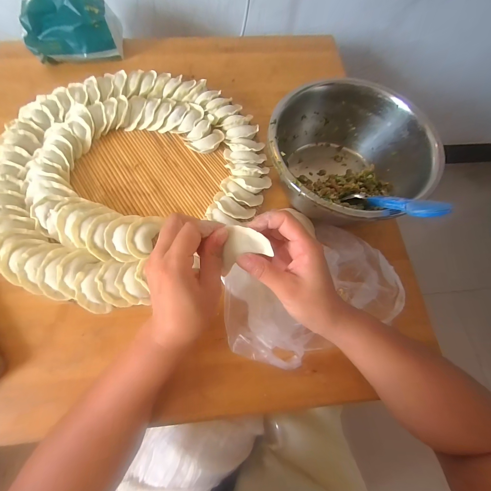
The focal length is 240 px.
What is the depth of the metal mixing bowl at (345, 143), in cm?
34.3
